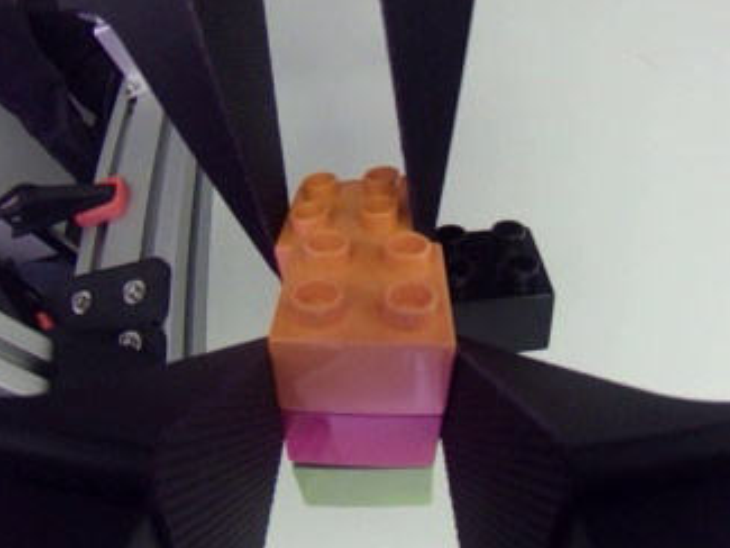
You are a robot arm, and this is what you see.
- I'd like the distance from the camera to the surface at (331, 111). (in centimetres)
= 33.9
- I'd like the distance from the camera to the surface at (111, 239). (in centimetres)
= 28.5
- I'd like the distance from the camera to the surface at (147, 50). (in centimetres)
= 8.7
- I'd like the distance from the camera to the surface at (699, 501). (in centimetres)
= 3.9
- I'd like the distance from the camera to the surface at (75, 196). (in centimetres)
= 28.2
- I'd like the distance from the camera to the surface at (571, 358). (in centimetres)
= 23.0
